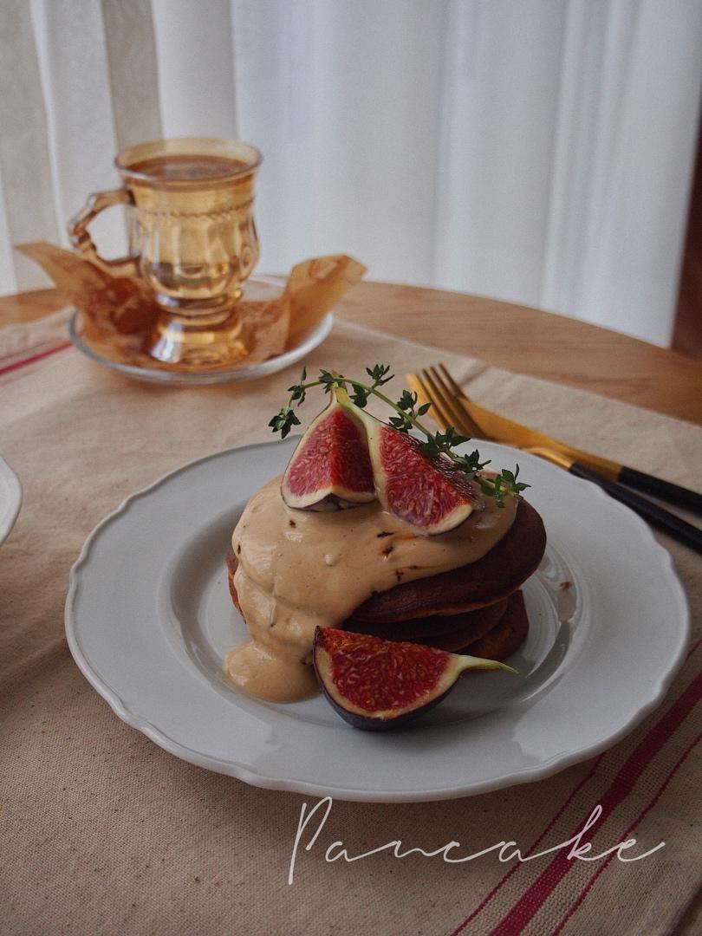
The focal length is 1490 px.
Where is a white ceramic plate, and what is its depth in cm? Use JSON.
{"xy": [304, 744], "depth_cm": 51.4}
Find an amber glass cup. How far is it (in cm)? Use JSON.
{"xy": [185, 240], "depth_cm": 78.5}
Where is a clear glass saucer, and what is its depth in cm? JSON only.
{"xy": [205, 373], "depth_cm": 79.4}
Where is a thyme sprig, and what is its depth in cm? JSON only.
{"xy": [401, 424], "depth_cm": 59.5}
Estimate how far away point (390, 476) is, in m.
0.57
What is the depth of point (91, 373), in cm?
81.4
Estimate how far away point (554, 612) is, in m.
0.60
